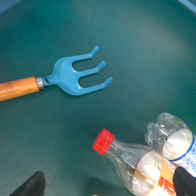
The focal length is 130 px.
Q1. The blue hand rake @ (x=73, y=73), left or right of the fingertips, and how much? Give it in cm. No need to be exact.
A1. left: 6 cm

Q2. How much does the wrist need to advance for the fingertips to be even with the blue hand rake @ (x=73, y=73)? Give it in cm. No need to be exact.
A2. 15 cm

